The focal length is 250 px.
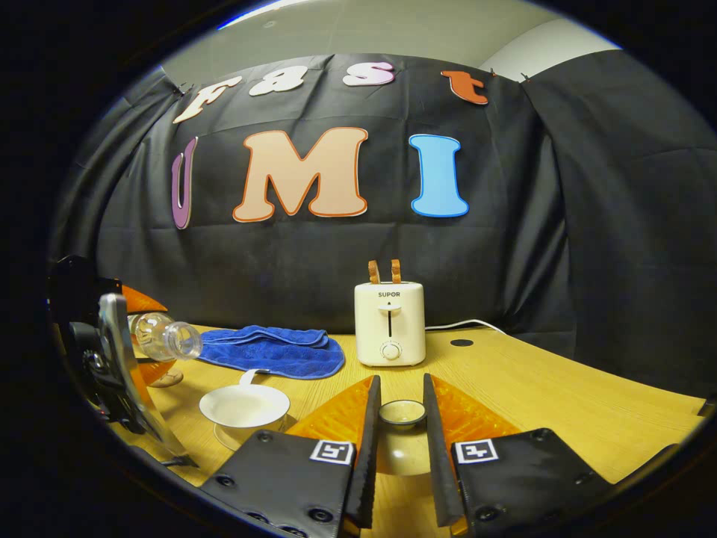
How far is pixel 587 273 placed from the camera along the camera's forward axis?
45.5cm

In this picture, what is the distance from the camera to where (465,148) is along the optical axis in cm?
67.0

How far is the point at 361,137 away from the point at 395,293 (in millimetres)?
587

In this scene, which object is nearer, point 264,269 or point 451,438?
point 451,438

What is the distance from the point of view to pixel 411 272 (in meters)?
0.68

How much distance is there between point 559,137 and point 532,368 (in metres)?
0.90

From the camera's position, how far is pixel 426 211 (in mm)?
674

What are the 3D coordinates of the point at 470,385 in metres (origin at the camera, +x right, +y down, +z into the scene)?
(0.173, 0.217, 0.315)

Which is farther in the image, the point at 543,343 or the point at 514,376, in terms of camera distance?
the point at 543,343

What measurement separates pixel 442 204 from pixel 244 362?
696 mm

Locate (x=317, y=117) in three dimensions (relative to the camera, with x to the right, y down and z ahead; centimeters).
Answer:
(-17.1, -59.0, 68.1)

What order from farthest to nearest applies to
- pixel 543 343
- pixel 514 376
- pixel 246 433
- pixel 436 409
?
pixel 543 343 > pixel 514 376 > pixel 246 433 > pixel 436 409

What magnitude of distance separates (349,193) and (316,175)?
0.12m

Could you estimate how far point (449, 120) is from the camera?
0.68 meters

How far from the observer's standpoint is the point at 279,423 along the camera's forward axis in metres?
0.17

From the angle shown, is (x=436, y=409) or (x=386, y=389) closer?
(x=436, y=409)

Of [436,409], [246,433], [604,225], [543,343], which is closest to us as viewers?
[436,409]

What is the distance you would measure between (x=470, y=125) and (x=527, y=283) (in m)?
0.69

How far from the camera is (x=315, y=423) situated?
8.1cm

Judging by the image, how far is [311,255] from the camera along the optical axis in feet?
2.27

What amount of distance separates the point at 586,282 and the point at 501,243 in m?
0.30

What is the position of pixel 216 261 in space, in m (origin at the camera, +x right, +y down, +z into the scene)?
(-0.453, -0.030, 0.672)

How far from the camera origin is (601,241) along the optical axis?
402mm
